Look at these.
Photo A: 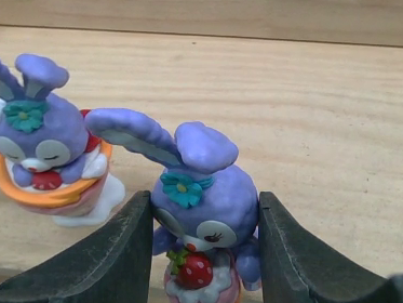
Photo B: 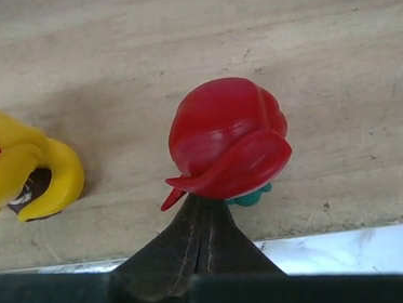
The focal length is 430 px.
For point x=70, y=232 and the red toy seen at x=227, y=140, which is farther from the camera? Point x=70, y=232.
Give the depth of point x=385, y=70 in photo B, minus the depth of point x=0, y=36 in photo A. -17.1 cm.
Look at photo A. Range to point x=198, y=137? 11.2 cm.
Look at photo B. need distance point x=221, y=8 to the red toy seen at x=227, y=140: 7.9 cm.
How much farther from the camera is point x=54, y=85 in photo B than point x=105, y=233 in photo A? 7.2 cm.
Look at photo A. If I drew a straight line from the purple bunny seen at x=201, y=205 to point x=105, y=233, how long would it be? 3.2 cm.
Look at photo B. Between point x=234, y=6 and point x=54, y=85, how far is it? 8.1 cm.
